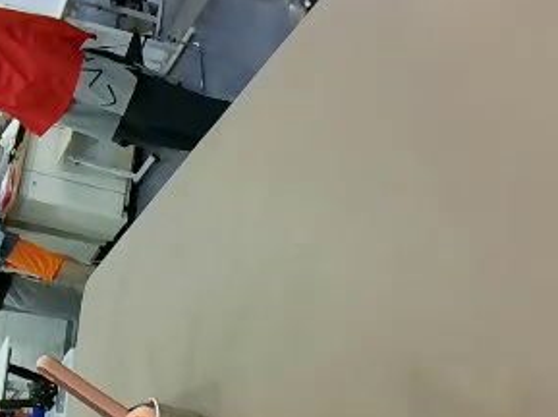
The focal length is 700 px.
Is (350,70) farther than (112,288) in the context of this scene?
No

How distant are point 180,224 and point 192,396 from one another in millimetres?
251

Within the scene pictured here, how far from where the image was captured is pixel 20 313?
16.490ft

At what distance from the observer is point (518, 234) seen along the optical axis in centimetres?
36.4

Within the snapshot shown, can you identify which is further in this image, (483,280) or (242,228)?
(242,228)

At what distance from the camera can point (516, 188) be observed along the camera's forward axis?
374 millimetres

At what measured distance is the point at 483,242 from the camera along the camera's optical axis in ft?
1.271

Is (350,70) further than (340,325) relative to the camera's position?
Yes

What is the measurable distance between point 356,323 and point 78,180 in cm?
442.3

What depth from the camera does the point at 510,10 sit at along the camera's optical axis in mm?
410

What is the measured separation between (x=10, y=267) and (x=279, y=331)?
4065 mm

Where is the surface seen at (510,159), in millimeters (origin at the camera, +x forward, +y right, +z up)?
(385, 132, 30)

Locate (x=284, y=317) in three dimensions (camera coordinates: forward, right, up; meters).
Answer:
(0.573, 0.005, -0.089)

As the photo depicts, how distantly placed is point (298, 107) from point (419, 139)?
0.673 ft

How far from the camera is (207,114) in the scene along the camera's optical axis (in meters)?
2.745

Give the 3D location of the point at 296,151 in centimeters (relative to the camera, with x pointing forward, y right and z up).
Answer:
(63.2, 1.6, 5.2)

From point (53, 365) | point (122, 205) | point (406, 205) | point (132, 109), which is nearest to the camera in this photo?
point (406, 205)

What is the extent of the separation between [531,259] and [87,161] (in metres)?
4.596

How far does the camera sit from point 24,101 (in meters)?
2.346

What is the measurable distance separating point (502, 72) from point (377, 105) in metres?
0.136

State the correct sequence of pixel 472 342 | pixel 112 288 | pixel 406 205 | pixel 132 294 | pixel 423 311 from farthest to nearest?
pixel 112 288 → pixel 132 294 → pixel 406 205 → pixel 423 311 → pixel 472 342

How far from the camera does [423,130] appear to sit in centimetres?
46.9

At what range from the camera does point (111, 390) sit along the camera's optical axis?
3.215 ft
